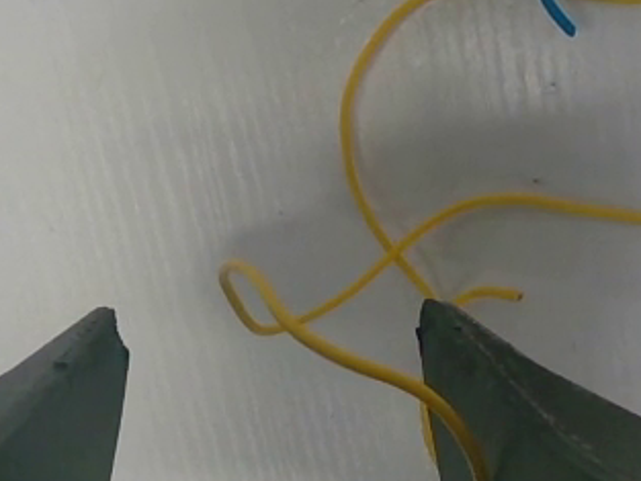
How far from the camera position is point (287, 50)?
0.166m

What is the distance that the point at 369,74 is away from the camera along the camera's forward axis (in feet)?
0.531

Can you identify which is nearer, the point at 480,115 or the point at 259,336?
the point at 480,115

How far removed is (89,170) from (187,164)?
1.07 inches

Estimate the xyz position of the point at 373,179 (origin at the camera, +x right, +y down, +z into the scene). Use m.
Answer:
(0.011, -0.013, 0.166)

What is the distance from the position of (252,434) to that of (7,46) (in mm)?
111

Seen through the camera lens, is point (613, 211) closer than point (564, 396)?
No

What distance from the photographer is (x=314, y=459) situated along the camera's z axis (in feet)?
0.608

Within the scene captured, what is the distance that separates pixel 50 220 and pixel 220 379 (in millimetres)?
58

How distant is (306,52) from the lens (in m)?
0.165

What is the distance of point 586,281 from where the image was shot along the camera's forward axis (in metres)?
0.156

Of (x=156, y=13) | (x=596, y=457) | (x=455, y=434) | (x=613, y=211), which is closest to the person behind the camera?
(x=596, y=457)

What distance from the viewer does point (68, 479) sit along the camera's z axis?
0.107 metres

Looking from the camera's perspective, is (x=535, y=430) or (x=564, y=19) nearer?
(x=535, y=430)

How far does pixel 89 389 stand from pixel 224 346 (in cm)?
7.0

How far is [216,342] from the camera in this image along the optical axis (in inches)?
7.38

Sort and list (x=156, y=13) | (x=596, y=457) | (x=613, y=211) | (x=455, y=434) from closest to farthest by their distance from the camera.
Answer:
(x=596, y=457), (x=455, y=434), (x=613, y=211), (x=156, y=13)

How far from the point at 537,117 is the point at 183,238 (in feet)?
0.271

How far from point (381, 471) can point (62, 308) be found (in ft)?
0.292

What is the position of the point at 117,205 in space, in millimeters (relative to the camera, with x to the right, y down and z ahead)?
(-49, -8, 189)

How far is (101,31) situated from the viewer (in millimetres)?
180

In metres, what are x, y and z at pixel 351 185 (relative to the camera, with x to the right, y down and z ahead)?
(0.006, -0.012, 0.168)

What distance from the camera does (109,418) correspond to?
13.3 cm
